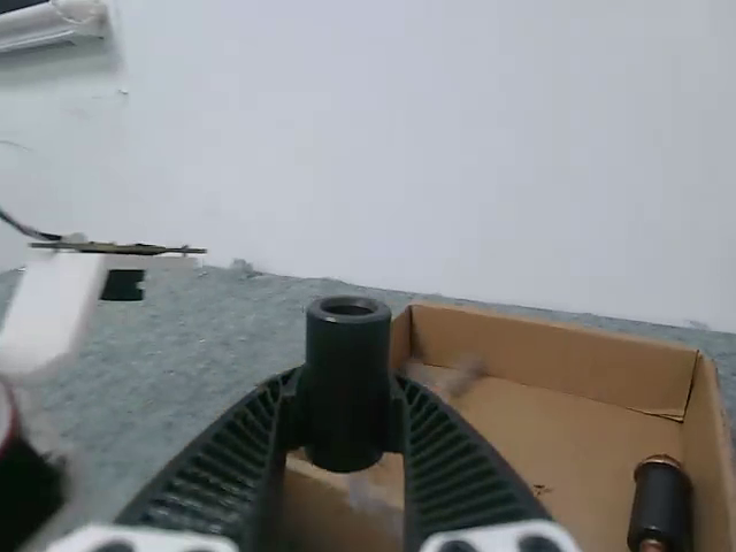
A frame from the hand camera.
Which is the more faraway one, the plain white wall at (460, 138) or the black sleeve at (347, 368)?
The plain white wall.
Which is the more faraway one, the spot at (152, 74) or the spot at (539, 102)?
The spot at (152, 74).
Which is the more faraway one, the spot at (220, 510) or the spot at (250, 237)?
The spot at (250, 237).
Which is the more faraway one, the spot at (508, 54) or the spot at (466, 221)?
The spot at (466, 221).
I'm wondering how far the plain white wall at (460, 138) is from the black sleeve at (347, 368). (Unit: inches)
12.7 inches.
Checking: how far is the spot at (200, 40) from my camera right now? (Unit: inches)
18.7 inches.
